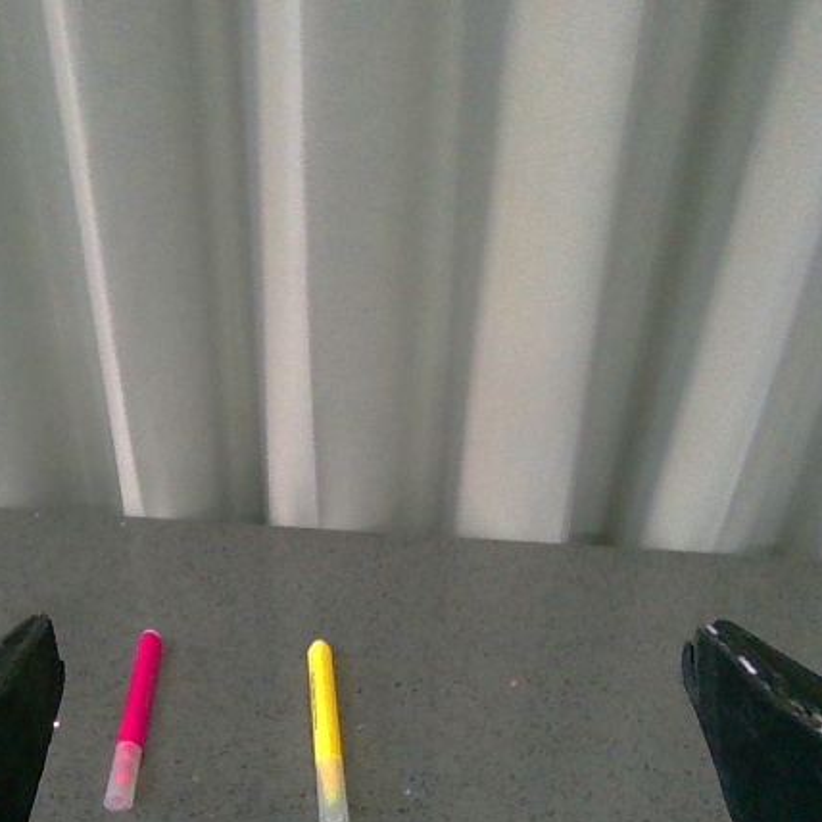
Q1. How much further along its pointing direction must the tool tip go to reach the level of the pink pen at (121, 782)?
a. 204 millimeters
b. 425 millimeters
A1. a

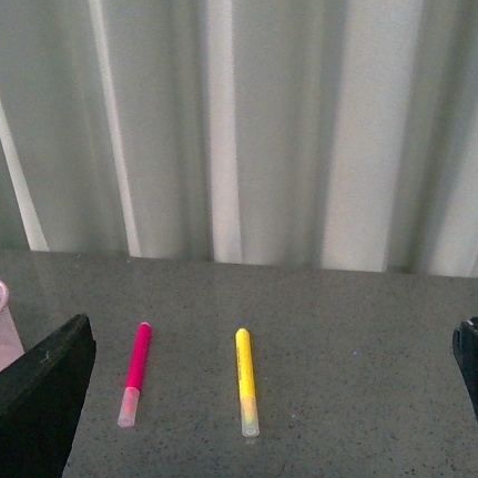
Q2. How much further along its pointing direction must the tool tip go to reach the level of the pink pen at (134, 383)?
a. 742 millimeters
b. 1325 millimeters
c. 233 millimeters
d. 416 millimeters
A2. c

